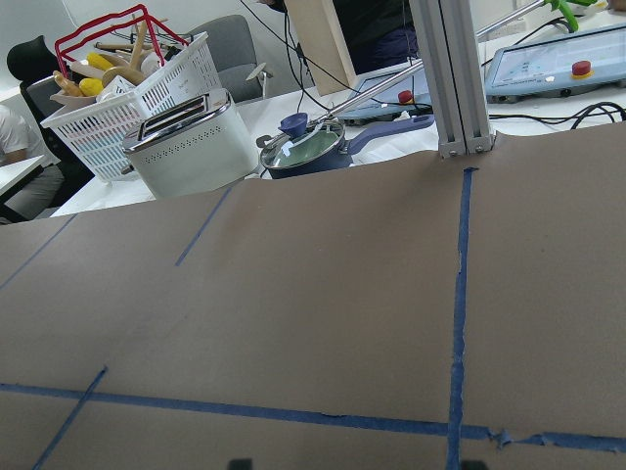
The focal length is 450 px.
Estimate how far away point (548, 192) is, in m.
0.490
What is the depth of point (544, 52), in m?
0.909
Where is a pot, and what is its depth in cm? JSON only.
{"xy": [323, 149], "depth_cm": 80.9}
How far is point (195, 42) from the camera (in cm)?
134.0
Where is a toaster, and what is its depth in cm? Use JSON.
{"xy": [194, 147], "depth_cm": 91.3}
